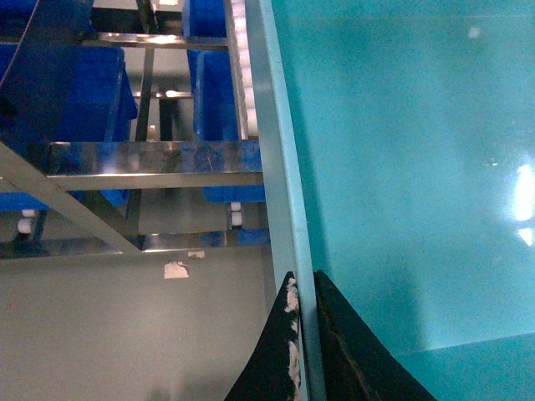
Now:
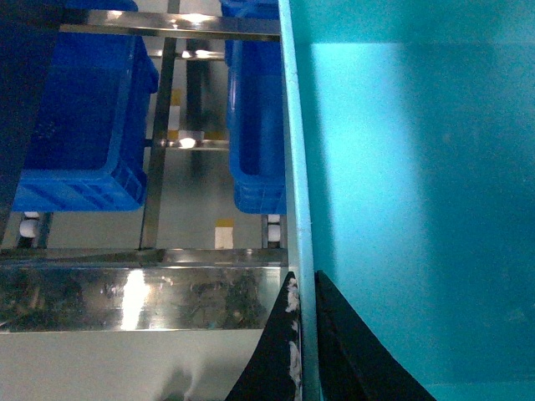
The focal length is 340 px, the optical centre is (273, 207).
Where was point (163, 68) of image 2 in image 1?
[141, 105]
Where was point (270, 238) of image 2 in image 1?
[233, 223]
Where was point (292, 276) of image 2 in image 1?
on the gripper
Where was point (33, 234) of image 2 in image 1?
[29, 230]
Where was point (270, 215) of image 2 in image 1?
[232, 204]
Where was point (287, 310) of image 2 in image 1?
on the gripper
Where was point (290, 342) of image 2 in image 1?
on the gripper
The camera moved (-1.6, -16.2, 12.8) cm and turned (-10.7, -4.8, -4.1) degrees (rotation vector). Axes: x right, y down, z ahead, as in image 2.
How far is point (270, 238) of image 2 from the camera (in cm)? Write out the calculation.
Same point in image 1: (233, 223)
Lens distortion: small
Corrected for the turn = (233, 223) rotated by (10.7, 4.8, 4.1) degrees = (263, 157)
Parallax in y = 157 − 238 = -81 px
Pixels from centre = 157 − 207 = -50 px
Depth = (focal length × move down − pixels from centre × move ahead) / parallax = (340 × (-16.2) − (-50) × 12.8) / (-81) = (-5508 − (-640)) / (-81) = -4868 / (-81) = 60.1 cm
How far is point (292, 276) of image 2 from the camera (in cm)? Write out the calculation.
Same point in image 1: it moves with the camera, so can't triangulate
Estimated depth ≈ 9.2 cm
